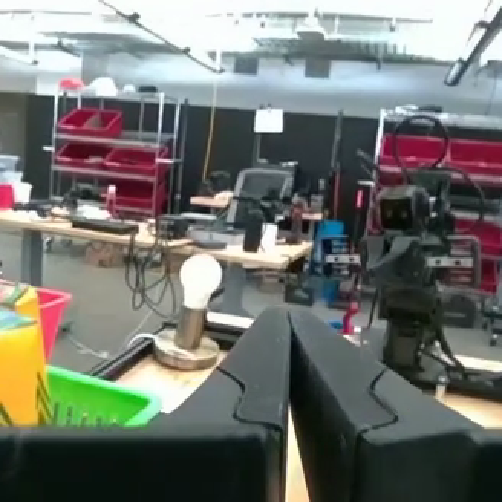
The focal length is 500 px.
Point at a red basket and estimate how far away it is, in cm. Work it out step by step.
Position in the image: (88, 121)
Edge pixels: (60, 120), (121, 125)
Size in the image = √((121 − 60)² + (125 − 120)²) = 61 px
Physical size ≈ 65.7 cm
Distance = focal length × physical size / size in the image = 500 × 65.7 / 61 = 538.5 cm
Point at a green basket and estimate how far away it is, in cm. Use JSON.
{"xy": [94, 403], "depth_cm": 19.9}
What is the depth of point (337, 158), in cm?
470.5
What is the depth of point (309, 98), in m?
4.89
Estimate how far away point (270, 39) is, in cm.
486.8
